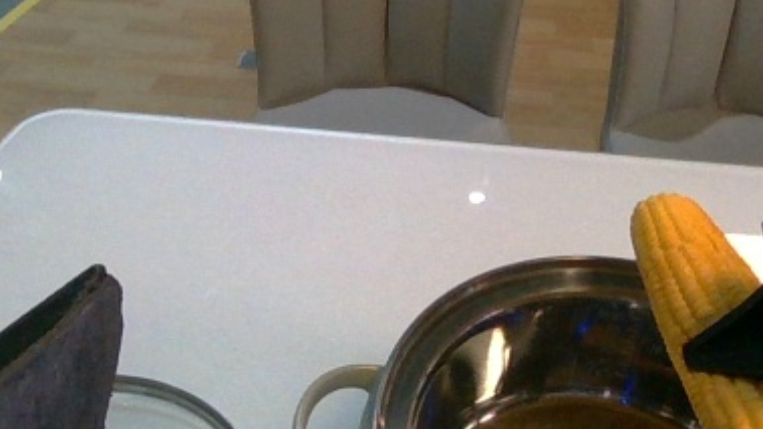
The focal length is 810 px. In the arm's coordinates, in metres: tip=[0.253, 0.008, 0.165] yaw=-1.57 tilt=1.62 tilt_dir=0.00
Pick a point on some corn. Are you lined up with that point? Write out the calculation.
Corn: pixel (693, 274)
Spot straight below the gripper: below the image
Gap right in the image ≈ 0.127 m
Gap up in the image ≈ 0.185 m
Image right, in the arm's axes = (cos(yaw), sin(yaw)) = (cos(-1.57), sin(-1.57)) = (0.001, -1.000)
Image up, in the arm's axes = (-sin(yaw), cos(yaw)) = (1.000, 0.001)
Move = gap right × image right + gap up × image up = 0.127 × (0.001, -1.000) + 0.185 × (1.000, 0.001) = (0.185, -0.127) m
Target = tip + move = (0.253, 0.008) + (0.185, -0.127) = (0.438, -0.119) m
Distance to move = √(0.185² + (-0.127)²) = 0.224 m
Lined up (within 0.02 m)? 0.224 ≥ 0.02, so no
